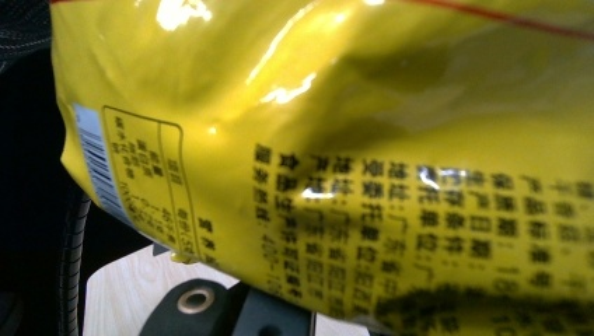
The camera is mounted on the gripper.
What's the distance to point (150, 259) from the camera position? Use millimeters. A rough figure will do. Write numbers in words.
Answer: three hundred sixty-four millimetres
Which one's further back, point (121, 286) or point (126, 321)?
Answer: point (121, 286)
What's the distance from my viewpoint to point (182, 276)? Use millimeters. A rough figure will do. Write numbers in words.
Answer: three hundred twenty millimetres
How far is point (157, 287) away from point (150, 259)? Use millimeters. A rough figure will do. Write numbers in words.
Answer: sixty-four millimetres
Point (157, 287) — depth? Use millimeters. A rough figure will do. Write numbers in words.
Answer: three hundred eleven millimetres
What's the length of the vector from point (121, 286) to point (182, 276)? Use millimeters. A rough figure will do. Write numbers in words.
Answer: seventy millimetres
Could you estimate how far point (189, 270) is from the camera? Use millimeters. A rough figure will do. Write numbers in words.
Answer: three hundred twenty-six millimetres
